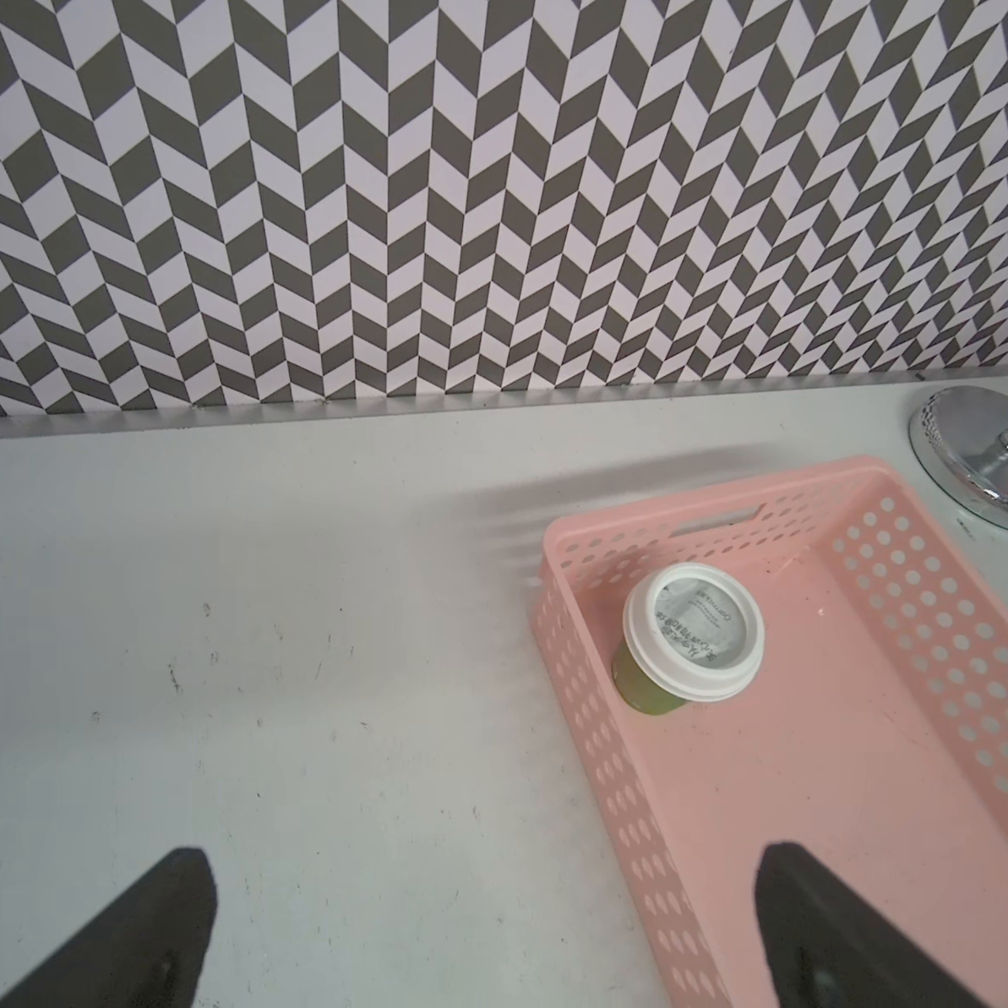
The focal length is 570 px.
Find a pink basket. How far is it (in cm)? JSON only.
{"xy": [907, 745], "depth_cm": 36.3}
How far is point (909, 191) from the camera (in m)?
0.425
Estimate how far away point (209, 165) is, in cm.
32.3
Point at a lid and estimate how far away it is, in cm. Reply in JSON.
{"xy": [692, 618], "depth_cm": 31.0}
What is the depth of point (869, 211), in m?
0.432
